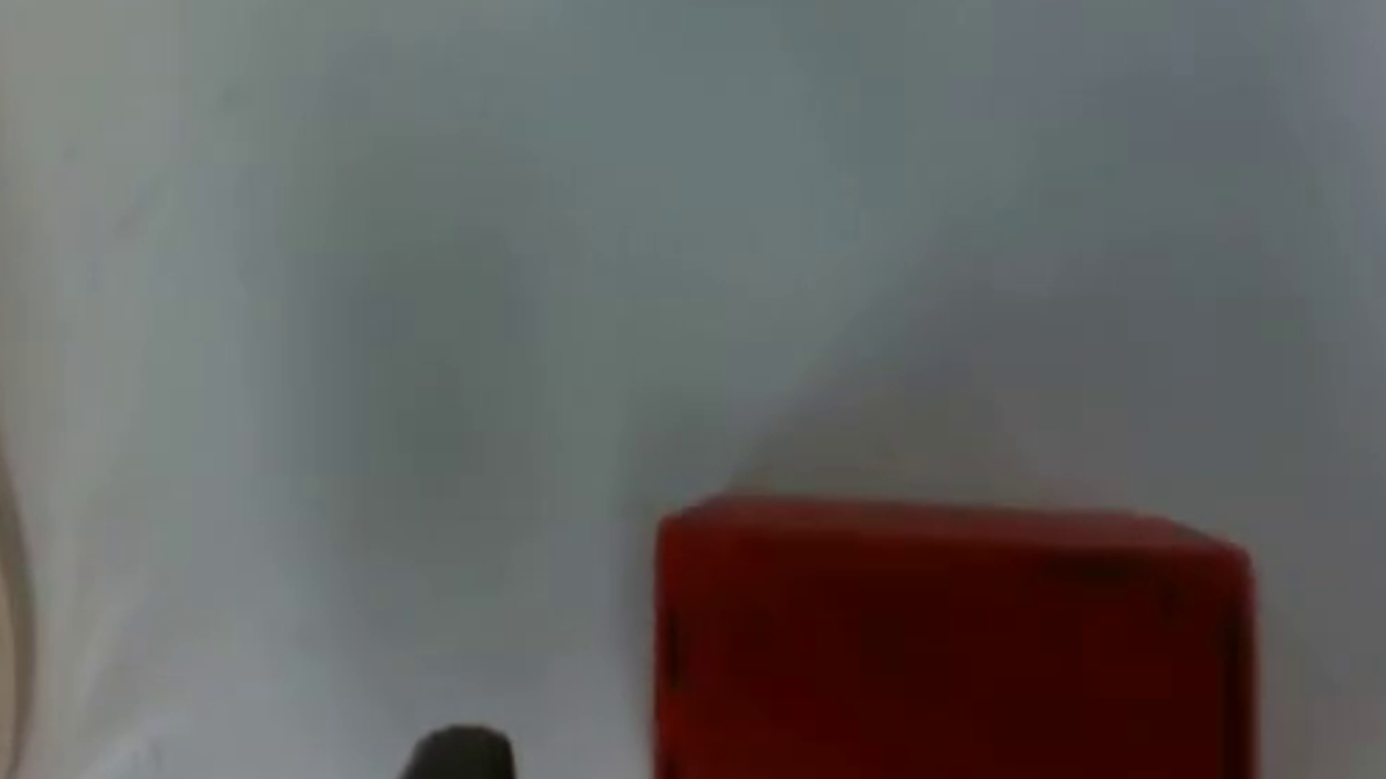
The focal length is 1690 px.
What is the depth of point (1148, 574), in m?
0.138
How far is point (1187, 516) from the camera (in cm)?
18.4
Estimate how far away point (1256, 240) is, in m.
0.184
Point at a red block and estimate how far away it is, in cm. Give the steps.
Pixel: (950, 747)
Edges: (655, 753), (1256, 753)
Size in the image = 1256 - 655 = 601 px
Real size ~ 4.9 cm
Depth = focal length * real size / size in the image = 1690 * 4.9 / 601 = 13.8 cm
